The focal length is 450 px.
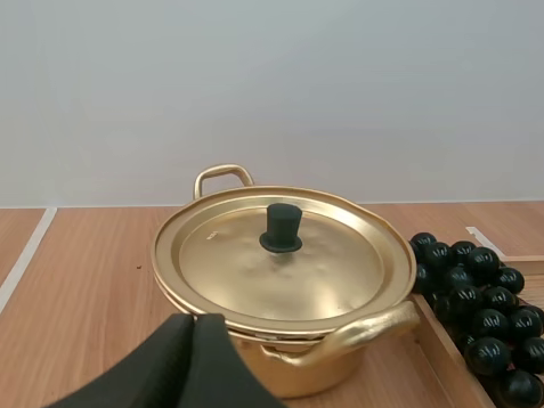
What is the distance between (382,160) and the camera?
502mm

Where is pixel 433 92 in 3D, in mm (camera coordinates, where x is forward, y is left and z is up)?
(473, -166, 114)

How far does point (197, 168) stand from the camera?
475 mm

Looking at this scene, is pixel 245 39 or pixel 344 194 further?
pixel 344 194

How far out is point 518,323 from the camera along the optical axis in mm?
276

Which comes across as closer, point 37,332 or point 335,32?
point 37,332

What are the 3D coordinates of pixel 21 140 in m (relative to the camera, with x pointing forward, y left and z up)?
(0.433, 0.252, 0.064)

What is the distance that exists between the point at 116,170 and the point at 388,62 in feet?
0.975

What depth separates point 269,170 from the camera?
1.600ft

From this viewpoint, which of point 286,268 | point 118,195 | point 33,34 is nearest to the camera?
point 286,268

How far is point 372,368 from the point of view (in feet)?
0.986

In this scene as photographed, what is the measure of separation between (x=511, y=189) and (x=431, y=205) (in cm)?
10.3

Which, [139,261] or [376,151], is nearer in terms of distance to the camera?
[139,261]

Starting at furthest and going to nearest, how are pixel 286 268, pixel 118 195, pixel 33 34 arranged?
pixel 118 195 > pixel 33 34 > pixel 286 268

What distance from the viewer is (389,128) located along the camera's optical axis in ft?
1.590

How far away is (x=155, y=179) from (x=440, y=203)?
1.088 ft

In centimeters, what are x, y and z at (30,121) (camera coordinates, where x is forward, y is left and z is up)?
(42.5, 23.8, 8.2)

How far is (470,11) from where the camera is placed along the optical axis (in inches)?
17.28

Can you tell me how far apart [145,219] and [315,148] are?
0.643 feet

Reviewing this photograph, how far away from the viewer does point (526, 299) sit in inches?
14.38

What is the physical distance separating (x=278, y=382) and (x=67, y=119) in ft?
1.082

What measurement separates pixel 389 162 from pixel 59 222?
360mm

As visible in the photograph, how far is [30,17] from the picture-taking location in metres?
0.383
